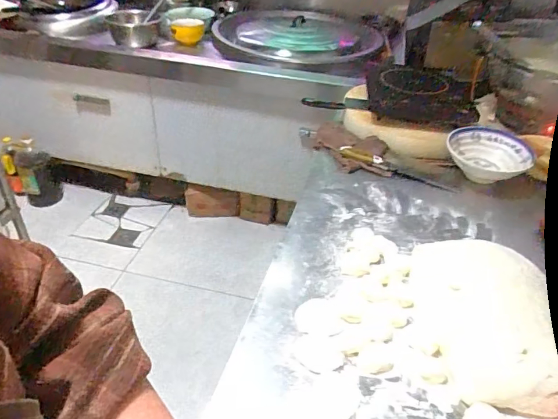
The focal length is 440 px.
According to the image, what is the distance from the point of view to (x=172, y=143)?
6.473 ft

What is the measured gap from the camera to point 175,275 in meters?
1.873

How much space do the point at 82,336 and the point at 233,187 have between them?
5.845 feet

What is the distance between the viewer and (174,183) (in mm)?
2105

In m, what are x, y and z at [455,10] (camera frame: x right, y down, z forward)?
(0.670, -0.754, 1.659)

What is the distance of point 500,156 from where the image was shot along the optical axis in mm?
1081

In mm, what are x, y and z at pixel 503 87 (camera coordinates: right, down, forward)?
(639, -346, 1242)

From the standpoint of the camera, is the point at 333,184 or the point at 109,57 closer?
the point at 333,184

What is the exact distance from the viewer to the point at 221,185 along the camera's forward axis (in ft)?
6.710

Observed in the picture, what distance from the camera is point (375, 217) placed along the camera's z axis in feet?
3.084

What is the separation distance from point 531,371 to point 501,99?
2.958ft

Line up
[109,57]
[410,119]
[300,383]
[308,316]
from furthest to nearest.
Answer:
[109,57] > [410,119] > [308,316] > [300,383]

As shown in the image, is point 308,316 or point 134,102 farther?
point 134,102

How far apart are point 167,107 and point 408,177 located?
1.172 meters

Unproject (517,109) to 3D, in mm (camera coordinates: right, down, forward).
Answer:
(687, -287, 1258)

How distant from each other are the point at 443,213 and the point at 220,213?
4.475 feet

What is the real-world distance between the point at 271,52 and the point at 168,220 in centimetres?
93.8

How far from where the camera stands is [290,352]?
0.658 m

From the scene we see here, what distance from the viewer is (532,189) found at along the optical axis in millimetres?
1000

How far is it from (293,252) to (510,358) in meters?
0.392

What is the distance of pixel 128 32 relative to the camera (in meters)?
1.961

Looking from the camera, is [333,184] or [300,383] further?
[333,184]

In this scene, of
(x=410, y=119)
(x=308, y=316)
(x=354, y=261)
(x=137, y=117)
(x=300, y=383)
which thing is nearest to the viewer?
(x=300, y=383)
